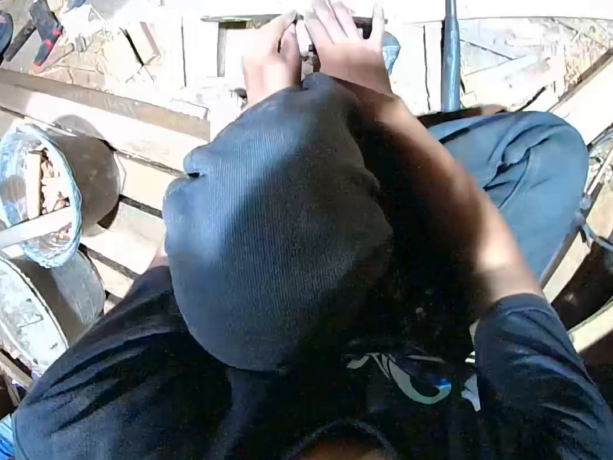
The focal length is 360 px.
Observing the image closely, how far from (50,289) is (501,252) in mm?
1086

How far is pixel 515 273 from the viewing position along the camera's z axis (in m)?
0.304

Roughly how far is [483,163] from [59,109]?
2.551 feet

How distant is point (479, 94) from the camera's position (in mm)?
530

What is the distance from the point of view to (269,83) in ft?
1.302

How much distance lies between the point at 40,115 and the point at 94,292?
1.373 ft

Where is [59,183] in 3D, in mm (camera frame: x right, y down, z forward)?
(-431, -70, 513)

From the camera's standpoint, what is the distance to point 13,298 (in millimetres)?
644

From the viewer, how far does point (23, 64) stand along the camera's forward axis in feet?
2.381

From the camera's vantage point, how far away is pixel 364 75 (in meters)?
0.380

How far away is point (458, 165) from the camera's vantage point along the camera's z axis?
35.4cm

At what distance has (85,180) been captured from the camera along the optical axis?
492 mm

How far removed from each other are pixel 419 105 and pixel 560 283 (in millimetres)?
468

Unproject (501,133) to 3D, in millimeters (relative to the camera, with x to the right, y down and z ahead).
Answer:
(238, -108, 373)

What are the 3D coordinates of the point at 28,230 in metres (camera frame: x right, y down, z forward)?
(-0.505, 0.019, 0.509)

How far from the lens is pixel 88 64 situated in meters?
0.669
